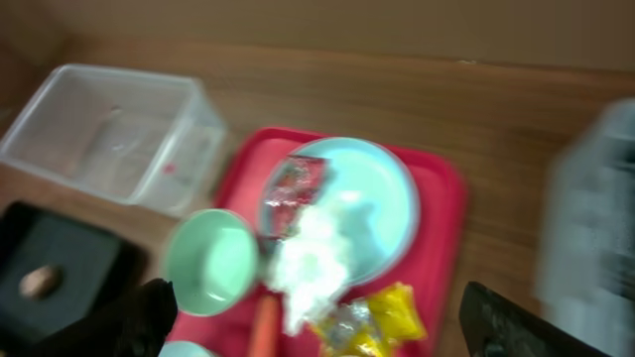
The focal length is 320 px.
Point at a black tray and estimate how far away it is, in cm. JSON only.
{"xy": [45, 238], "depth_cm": 51.9}
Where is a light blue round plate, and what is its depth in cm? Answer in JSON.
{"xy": [369, 182], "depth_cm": 39.5}
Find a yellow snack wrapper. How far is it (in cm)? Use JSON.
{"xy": [375, 322], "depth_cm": 31.8}
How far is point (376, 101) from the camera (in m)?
0.45
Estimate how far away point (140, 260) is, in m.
0.45
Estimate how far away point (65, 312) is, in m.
0.45
